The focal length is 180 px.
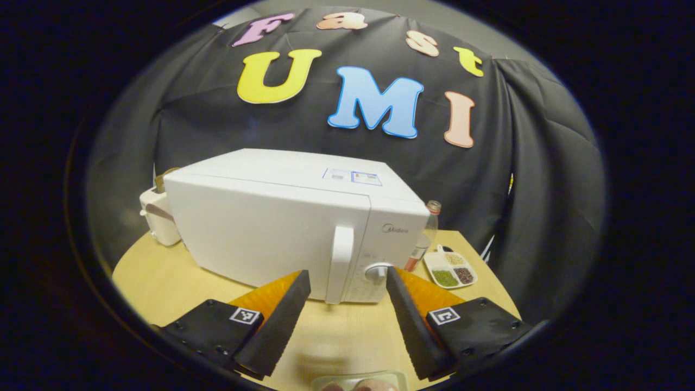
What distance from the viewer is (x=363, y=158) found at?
0.684 metres

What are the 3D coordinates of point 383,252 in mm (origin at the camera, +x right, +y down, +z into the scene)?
(47, 82, 220)

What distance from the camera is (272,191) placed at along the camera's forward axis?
0.191 meters

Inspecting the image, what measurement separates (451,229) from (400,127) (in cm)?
62.9

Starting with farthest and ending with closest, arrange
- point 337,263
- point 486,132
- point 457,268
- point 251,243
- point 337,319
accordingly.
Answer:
point 486,132 > point 457,268 > point 337,319 > point 251,243 > point 337,263

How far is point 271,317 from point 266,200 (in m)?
0.155

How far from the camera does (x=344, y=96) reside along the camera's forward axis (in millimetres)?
568

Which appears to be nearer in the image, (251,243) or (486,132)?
(251,243)

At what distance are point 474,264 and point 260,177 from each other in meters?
0.658

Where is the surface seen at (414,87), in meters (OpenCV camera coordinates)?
(0.278, -0.536, 0.552)

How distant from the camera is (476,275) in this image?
1.258 feet

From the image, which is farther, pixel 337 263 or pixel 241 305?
pixel 337 263

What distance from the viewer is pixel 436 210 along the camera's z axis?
324 millimetres

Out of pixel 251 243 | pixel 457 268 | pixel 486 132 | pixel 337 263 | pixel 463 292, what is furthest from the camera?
pixel 486 132

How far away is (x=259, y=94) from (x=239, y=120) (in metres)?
0.147

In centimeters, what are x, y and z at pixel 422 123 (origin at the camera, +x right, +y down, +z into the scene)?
(31.6, -36.4, 62.4)

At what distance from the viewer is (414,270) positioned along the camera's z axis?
429mm

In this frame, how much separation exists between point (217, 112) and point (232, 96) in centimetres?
9.8

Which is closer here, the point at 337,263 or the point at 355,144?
the point at 337,263

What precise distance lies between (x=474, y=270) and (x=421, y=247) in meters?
0.289

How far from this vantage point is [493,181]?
2.168 ft

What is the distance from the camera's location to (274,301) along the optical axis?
0.084 metres

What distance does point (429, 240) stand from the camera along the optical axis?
344mm
